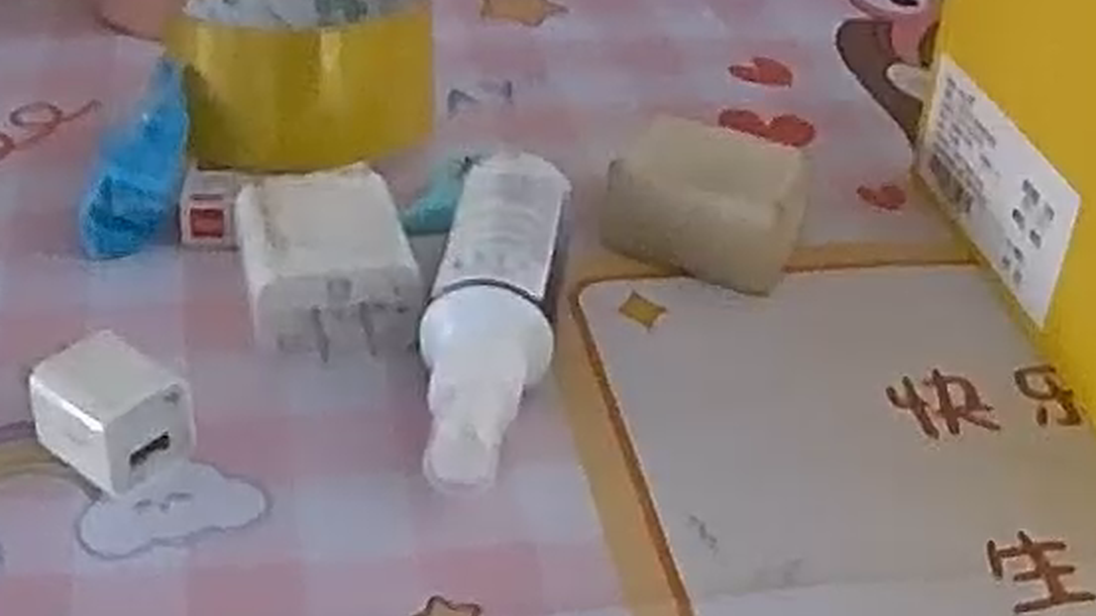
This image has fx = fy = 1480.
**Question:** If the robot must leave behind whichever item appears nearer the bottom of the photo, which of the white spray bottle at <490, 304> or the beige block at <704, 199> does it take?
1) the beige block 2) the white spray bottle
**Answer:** 1

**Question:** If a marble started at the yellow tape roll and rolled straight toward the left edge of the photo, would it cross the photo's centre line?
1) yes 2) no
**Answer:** 2

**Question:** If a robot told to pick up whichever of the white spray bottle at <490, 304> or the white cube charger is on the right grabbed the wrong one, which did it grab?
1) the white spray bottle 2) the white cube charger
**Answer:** 2

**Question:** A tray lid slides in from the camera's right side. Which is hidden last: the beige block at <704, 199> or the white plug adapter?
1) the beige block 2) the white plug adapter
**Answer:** 2

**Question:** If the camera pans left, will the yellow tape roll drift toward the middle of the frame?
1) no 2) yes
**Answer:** 2

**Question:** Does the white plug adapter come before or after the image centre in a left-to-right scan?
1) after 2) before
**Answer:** 2

